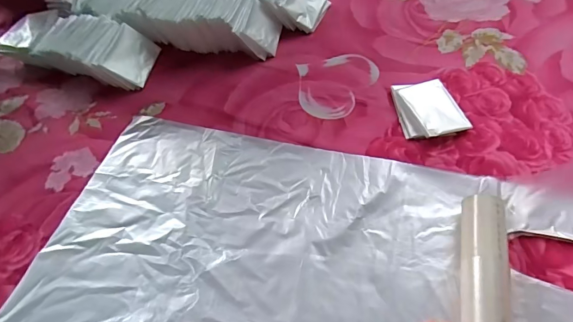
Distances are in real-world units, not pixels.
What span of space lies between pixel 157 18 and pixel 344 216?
387 mm

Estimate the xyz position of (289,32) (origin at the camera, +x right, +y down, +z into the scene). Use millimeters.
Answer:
(7, -205, 555)

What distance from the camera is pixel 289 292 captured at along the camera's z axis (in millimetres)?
346

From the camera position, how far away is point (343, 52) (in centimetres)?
52.0

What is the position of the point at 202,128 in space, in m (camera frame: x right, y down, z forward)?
(-0.108, -0.043, 0.468)

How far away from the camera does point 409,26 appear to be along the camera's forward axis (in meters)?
0.535

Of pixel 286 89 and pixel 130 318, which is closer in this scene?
pixel 130 318

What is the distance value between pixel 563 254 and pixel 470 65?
26.5 cm

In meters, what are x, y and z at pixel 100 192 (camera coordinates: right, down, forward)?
(-0.214, 0.035, 0.429)

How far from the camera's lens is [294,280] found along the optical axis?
0.352 meters

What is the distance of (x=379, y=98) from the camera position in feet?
1.516

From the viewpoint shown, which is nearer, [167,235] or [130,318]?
[130,318]

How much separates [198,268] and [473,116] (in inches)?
14.41

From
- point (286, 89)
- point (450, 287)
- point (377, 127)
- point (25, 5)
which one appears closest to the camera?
point (450, 287)

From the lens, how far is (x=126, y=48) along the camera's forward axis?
515 millimetres

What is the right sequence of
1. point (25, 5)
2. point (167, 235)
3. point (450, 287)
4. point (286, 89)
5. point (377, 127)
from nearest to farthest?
point (450, 287)
point (167, 235)
point (377, 127)
point (286, 89)
point (25, 5)

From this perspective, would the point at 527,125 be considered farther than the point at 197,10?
No

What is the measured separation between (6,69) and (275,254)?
1.648 ft

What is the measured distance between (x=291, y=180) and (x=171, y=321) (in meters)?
0.181

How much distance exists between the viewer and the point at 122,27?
1.723 ft

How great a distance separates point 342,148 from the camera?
16.86 inches

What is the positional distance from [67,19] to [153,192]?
334 mm

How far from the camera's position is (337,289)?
34.2cm
